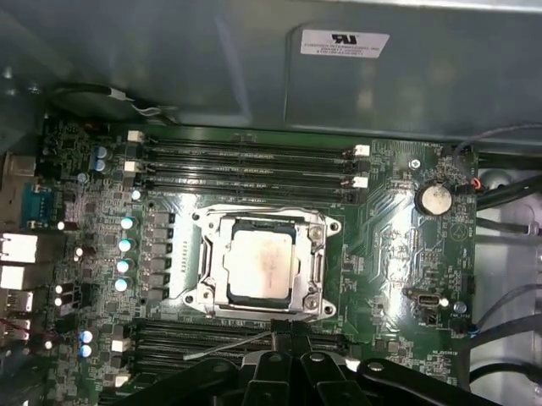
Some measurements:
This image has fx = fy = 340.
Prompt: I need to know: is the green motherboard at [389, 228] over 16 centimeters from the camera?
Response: yes

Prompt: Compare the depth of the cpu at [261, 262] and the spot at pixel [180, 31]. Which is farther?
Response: the cpu at [261, 262]

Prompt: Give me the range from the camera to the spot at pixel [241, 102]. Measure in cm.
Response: 19.2 centimeters

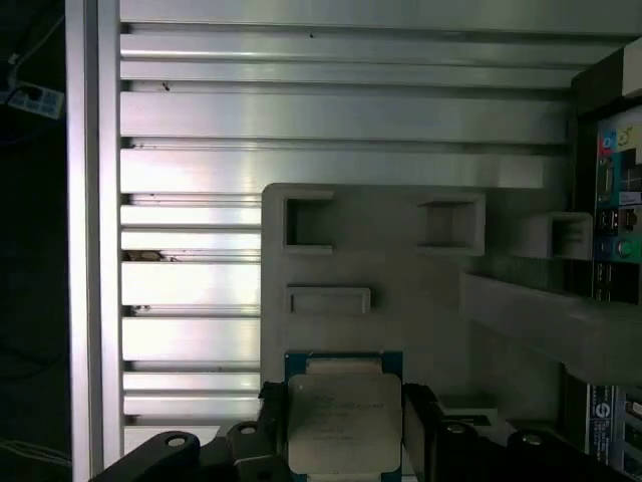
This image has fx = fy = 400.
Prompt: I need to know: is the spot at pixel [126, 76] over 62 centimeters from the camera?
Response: no

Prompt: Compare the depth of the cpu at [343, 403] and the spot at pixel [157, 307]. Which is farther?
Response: the spot at pixel [157, 307]

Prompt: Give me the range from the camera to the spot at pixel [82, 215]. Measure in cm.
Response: 27.6 centimeters

